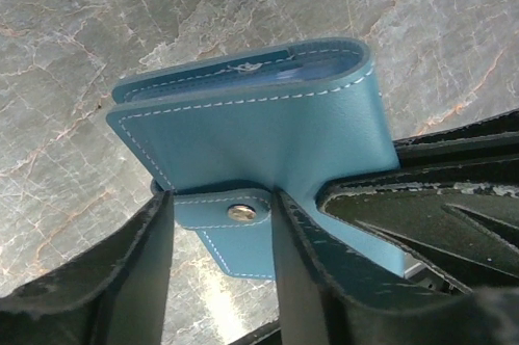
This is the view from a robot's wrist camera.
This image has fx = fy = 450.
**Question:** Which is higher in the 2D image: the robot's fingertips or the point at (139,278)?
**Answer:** the robot's fingertips

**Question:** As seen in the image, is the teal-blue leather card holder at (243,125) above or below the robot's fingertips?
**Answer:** above

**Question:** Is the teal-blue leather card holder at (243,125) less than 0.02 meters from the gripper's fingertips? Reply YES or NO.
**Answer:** NO

